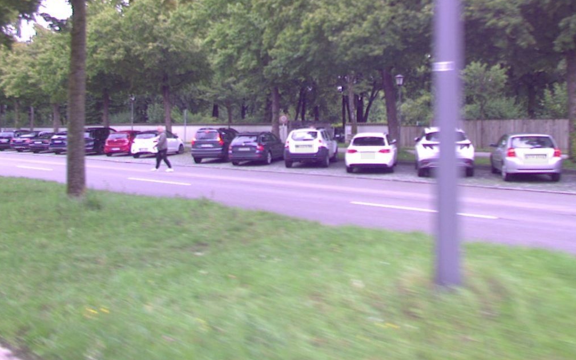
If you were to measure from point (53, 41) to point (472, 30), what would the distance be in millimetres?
33294

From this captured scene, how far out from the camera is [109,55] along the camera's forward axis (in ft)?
113

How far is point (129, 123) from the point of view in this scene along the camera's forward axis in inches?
2489

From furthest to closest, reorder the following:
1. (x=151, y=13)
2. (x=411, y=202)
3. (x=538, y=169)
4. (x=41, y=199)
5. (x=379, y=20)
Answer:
(x=151, y=13) → (x=379, y=20) → (x=538, y=169) → (x=411, y=202) → (x=41, y=199)

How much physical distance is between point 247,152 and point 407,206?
1472cm

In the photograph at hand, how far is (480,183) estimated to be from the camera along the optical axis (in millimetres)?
16952

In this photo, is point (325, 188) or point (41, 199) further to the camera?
point (325, 188)

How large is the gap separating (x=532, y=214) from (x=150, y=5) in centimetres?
2964

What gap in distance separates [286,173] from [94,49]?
64.2 ft

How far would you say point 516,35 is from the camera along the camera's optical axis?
58.9 ft

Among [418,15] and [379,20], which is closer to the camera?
[418,15]

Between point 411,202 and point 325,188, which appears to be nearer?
point 411,202

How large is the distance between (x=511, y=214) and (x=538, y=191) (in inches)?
207

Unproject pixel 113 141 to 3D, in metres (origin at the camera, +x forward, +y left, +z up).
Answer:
(34.37, 10.21, 2.29)

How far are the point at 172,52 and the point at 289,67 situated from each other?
1120 centimetres

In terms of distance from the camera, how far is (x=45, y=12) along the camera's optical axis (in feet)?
35.7

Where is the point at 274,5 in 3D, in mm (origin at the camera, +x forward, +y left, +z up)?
(24690, 587, 7497)

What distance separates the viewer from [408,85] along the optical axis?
134ft

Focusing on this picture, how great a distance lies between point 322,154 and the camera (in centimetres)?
2309

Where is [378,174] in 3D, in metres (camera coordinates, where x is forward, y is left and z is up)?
(20.42, -3.30, 0.18)

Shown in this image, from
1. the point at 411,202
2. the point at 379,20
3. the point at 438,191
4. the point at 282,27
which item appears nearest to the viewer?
the point at 411,202

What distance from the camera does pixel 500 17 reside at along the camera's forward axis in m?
18.0

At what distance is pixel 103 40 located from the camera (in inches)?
1445
